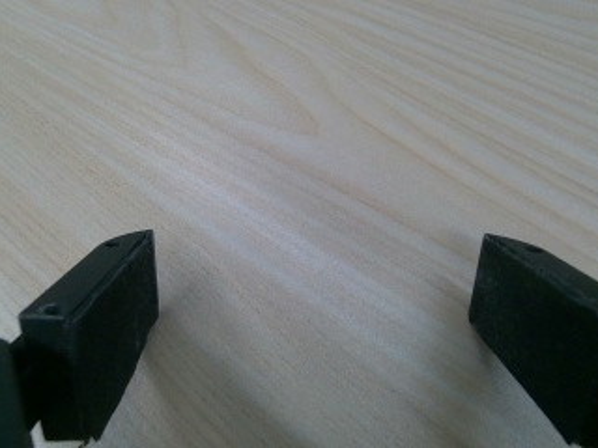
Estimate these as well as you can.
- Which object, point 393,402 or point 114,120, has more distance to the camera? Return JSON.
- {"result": "point 114,120"}
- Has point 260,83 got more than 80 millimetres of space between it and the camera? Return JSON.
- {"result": true}
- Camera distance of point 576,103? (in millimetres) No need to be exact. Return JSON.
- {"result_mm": 146}
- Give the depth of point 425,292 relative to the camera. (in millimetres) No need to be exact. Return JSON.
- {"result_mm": 111}
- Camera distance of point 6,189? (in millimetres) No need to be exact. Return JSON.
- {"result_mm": 118}
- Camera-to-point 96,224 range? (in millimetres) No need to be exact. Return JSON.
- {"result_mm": 114}
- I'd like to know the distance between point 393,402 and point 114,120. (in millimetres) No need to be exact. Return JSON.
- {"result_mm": 120}
